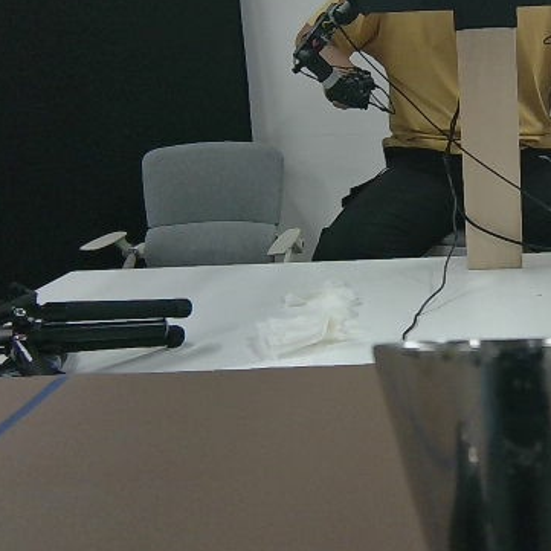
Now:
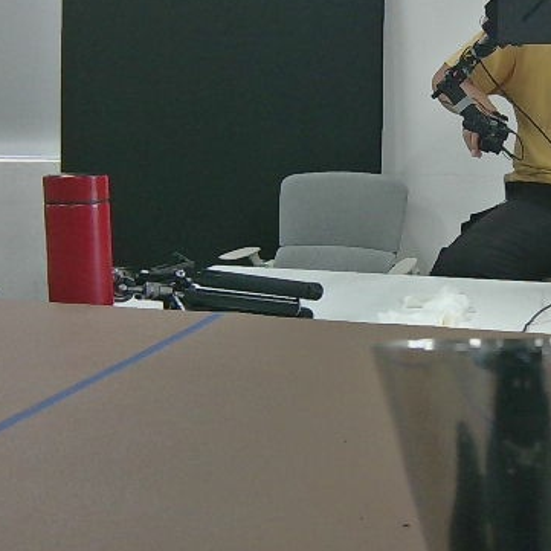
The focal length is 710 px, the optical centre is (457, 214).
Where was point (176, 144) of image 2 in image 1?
[14, 125]
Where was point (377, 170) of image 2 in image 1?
[248, 136]
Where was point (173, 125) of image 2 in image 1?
[8, 105]
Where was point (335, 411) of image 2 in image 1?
[198, 518]
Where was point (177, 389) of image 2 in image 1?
[8, 510]
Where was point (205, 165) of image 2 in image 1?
[52, 146]
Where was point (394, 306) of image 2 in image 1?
[275, 307]
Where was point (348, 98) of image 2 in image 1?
[207, 62]
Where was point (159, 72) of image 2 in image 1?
out of view
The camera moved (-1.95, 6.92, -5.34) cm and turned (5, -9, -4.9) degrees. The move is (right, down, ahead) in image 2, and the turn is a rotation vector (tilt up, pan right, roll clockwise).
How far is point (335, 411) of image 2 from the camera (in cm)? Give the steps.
Same point in image 1: (198, 518)
Lens distortion: small
With the camera's turn undone = (198, 518) rotated by (-5, 9, 4.9) degrees = (284, 559)
Parallax in y = 559 - 411 = 148 px
Pixels from centre = 559 - 214 = 345 px
Depth = (focal length * move down - pixels from centre * move ahead) / parallax = (710 * 6.92 - 345 * (-5.34)) / 148 = (4913.2 - (-1842.3)) / 148 = 6755.5 / 148 = 45.6 cm
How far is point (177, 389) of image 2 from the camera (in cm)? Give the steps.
Same point in image 1: (8, 510)
Lens distortion: small
With the camera's turn undone = (8, 510) rotated by (-5, 9, 4.9) degrees = (114, 523)
Parallax in y = 523 - 389 = 134 px
Pixels from centre = 523 - 214 = 309 px
Depth = (focal length * move down - pixels from centre * move ahead) / parallax = (710 * 6.92 - 309 * (-5.34)) / 134 = (4913.2 - (-1650.06)) / 134 = 6563.26 / 134 = 49.0 cm
